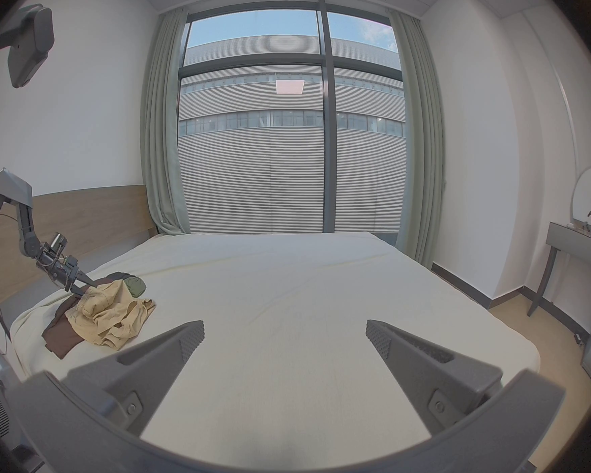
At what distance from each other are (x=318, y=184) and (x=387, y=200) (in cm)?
65.6

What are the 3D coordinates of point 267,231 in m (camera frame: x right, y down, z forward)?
(-0.259, -0.045, 1.602)

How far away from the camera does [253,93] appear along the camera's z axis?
125.0 cm

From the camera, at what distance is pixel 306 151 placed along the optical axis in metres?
1.449

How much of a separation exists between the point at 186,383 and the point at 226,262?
0.647 m

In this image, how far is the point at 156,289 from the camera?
1.926 ft

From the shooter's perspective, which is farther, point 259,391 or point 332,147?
point 332,147

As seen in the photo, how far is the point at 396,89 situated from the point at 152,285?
2.375m

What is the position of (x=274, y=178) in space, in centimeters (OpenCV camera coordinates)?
(-18.1, -50.8, 148.7)

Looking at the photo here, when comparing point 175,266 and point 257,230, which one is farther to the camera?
point 257,230

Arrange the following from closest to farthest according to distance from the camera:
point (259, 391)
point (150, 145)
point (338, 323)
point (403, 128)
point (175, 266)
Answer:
1. point (259, 391)
2. point (338, 323)
3. point (175, 266)
4. point (150, 145)
5. point (403, 128)

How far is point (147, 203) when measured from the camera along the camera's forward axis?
3.923ft

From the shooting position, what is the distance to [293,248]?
3.555 feet

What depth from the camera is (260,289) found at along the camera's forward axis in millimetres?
659

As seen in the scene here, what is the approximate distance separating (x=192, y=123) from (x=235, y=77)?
1.896 feet

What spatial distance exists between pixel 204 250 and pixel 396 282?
1082 millimetres

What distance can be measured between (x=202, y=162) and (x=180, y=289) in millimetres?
1221

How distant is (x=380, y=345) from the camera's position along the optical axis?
0.082 m

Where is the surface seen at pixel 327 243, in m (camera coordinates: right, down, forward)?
(0.220, 0.047, 1.198)

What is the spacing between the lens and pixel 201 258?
35.43 inches

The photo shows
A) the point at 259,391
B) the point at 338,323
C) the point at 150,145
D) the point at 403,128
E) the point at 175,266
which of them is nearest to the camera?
the point at 259,391

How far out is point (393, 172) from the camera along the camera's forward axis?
4.722 feet

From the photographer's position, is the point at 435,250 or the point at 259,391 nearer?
the point at 259,391
